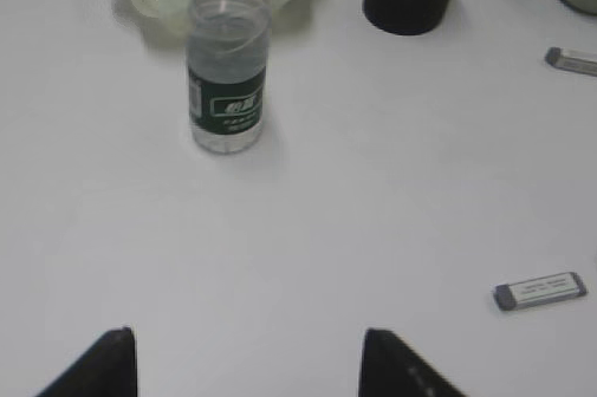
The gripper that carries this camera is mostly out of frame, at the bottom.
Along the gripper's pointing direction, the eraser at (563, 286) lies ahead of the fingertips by 25.4 centimetres.
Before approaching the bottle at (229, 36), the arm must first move 0.7 centimetres left and 5.0 centimetres up.
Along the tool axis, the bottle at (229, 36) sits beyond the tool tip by 29.2 centimetres.
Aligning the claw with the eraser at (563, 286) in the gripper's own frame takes 21.7 centimetres right and 11.0 centimetres down.
